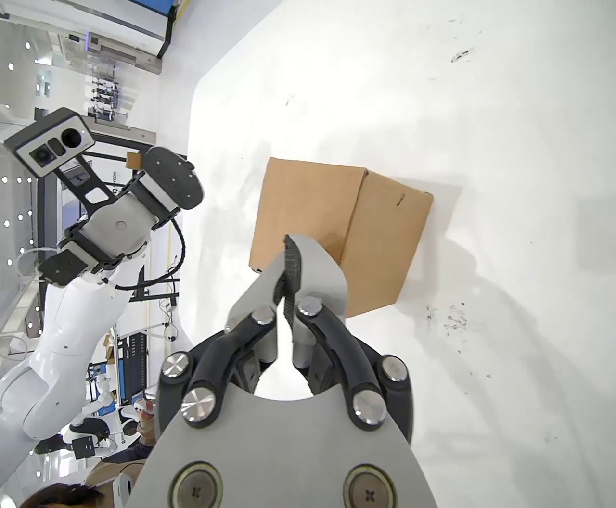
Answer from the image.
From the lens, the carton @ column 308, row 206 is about 0.4 feet away.
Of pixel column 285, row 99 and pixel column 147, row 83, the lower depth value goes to pixel column 285, row 99.
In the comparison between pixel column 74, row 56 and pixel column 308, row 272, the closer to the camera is pixel column 308, row 272.
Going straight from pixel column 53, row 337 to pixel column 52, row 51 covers 16.7 feet.
